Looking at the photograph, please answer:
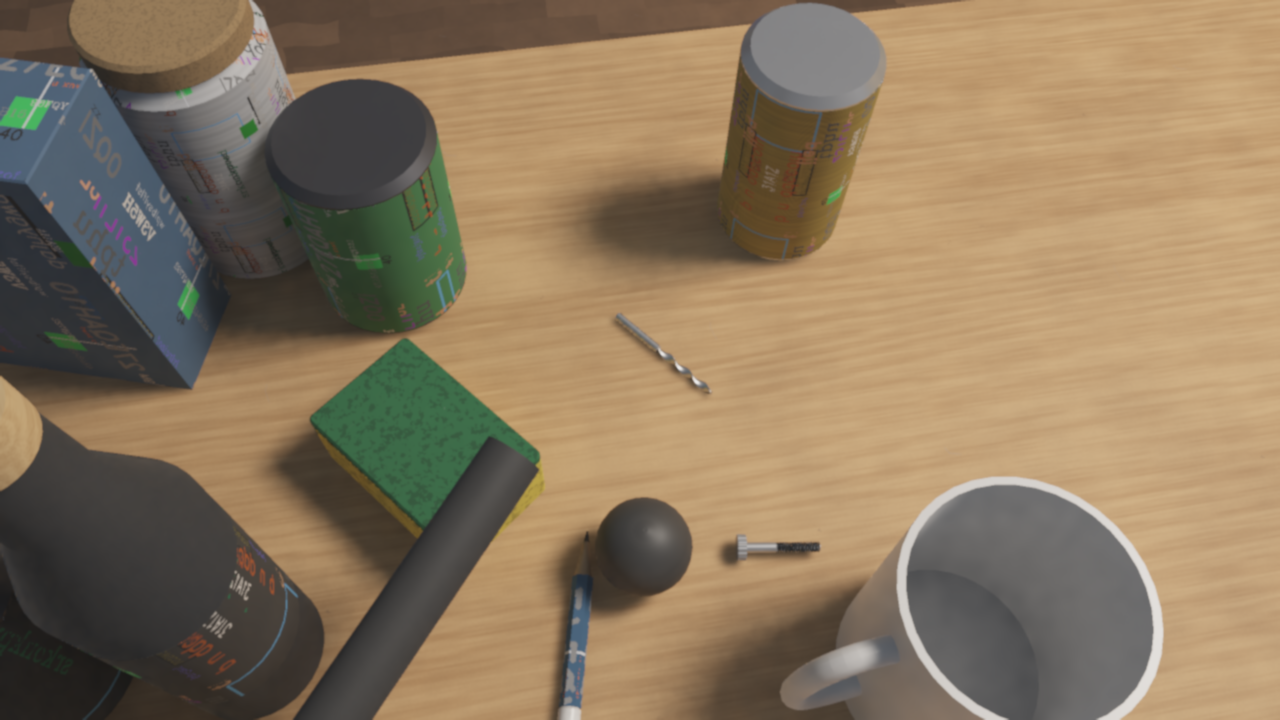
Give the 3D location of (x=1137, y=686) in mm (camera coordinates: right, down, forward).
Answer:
(164, 107, 325)

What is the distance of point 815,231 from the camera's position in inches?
20.22

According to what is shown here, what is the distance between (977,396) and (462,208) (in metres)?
0.29

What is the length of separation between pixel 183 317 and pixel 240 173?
7.6 centimetres

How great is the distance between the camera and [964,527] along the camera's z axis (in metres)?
0.40

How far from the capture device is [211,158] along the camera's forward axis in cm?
43.5

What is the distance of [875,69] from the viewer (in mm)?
438

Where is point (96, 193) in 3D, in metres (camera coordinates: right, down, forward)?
(-0.214, -0.066, 0.390)

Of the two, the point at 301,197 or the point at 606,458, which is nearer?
the point at 301,197

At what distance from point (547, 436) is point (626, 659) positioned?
0.370 ft

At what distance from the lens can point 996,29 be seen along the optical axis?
626 millimetres

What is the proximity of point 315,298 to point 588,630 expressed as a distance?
8.91 inches

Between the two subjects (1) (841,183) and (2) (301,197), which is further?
(1) (841,183)

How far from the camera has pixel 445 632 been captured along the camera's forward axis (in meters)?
0.43

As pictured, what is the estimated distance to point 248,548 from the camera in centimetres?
34.6

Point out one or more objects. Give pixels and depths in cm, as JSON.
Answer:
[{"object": "jar", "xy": [200, 116], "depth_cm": 41.4}]

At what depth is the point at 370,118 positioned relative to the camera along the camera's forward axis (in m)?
0.43

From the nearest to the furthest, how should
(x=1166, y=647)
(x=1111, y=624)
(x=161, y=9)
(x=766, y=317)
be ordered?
(x=1111, y=624)
(x=161, y=9)
(x=1166, y=647)
(x=766, y=317)
